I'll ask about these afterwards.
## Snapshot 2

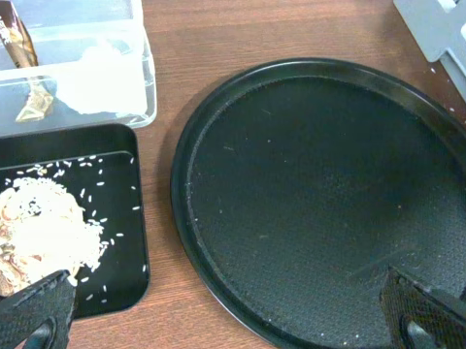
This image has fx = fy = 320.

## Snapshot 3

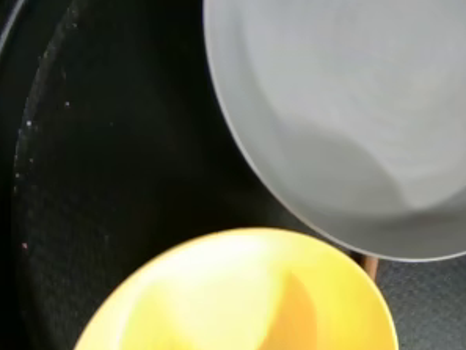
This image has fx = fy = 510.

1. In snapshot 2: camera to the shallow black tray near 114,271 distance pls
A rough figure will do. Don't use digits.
Thirty centimetres.
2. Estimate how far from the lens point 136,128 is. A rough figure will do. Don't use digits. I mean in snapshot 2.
Thirty-eight centimetres.
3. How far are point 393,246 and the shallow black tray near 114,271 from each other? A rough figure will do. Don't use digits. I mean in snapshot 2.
Twenty-eight centimetres.
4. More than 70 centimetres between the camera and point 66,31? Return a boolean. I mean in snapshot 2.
False
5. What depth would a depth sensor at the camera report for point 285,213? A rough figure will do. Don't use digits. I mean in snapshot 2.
Thirty-four centimetres.
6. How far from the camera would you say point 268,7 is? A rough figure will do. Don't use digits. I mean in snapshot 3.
Twenty-one centimetres.
